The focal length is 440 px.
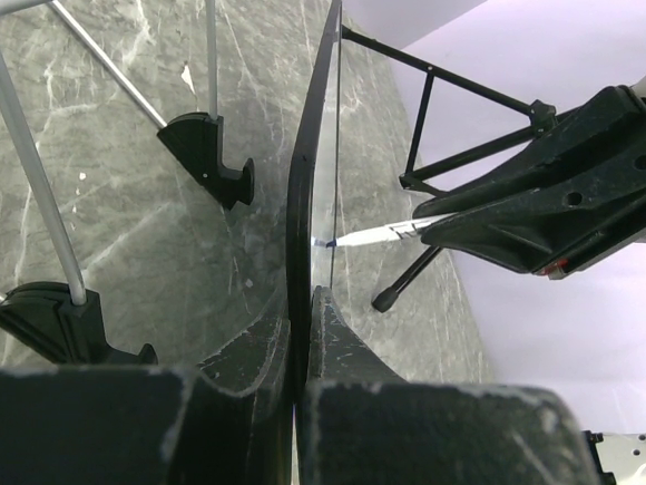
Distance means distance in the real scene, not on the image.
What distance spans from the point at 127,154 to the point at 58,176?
1.87 inches

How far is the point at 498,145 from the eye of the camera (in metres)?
0.567

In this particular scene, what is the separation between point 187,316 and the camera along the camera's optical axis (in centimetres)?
25.5

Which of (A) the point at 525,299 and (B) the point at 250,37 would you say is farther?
(A) the point at 525,299

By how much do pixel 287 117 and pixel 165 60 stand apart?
0.497 ft

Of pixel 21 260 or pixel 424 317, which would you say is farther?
pixel 424 317

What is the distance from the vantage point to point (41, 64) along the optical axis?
0.751ft

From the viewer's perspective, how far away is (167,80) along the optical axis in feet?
1.008

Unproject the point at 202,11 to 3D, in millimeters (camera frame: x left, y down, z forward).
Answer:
(104, -198, 373)

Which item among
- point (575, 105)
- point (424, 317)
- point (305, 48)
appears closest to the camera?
point (305, 48)

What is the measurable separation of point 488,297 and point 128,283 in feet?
2.403

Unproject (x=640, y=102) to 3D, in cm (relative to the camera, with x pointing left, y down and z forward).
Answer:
(-16.2, -7.2, 21.9)

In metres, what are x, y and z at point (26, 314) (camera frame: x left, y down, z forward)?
(0.114, 0.028, 0.166)

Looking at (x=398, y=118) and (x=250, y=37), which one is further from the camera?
(x=398, y=118)

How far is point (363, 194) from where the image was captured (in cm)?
54.5

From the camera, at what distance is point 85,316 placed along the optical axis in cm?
16.7

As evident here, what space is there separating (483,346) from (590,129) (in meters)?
0.640

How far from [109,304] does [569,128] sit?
0.256 m

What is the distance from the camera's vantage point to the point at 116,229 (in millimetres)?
235

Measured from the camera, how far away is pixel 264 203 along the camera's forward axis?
0.359m

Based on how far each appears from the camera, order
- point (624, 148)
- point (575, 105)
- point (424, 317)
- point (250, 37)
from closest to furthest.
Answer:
point (624, 148) → point (250, 37) → point (424, 317) → point (575, 105)

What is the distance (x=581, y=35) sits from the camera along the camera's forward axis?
0.746 m

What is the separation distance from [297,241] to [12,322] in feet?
0.427
